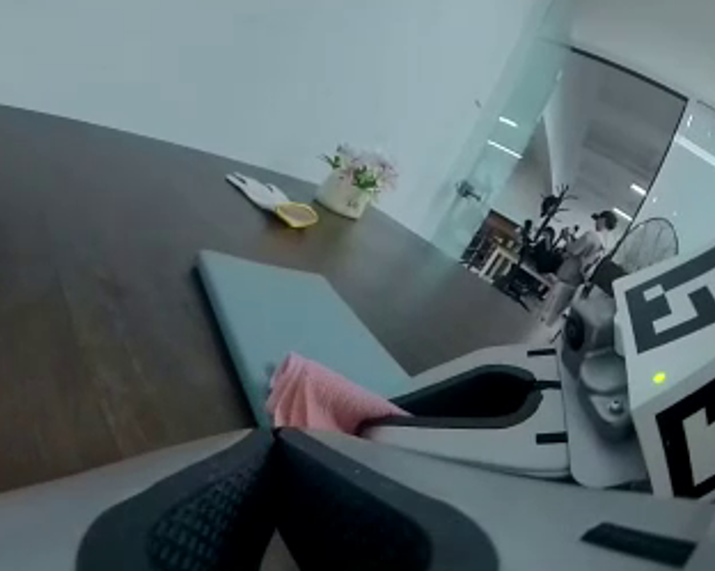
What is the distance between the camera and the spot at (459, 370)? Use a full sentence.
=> The spot at (459, 370) has a depth from the camera of 0.210 m.
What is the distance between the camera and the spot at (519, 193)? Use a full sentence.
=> The spot at (519, 193) has a depth from the camera of 4.191 m.
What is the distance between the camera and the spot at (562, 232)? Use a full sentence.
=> The spot at (562, 232) has a depth from the camera of 4.088 m.
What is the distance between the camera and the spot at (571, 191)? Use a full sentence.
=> The spot at (571, 191) has a depth from the camera of 3.986 m.
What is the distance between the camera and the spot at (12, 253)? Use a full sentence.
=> The spot at (12, 253) has a depth from the camera of 0.178 m.
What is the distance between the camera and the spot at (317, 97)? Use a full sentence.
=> The spot at (317, 97) has a depth from the camera of 0.903 m.
